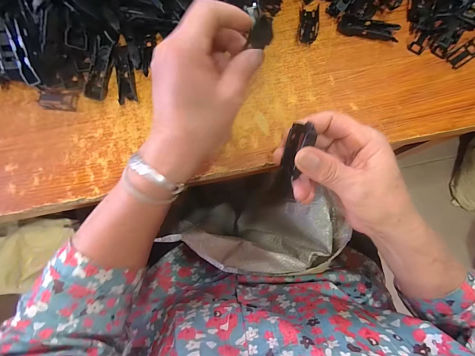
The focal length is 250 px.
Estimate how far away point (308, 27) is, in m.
0.295
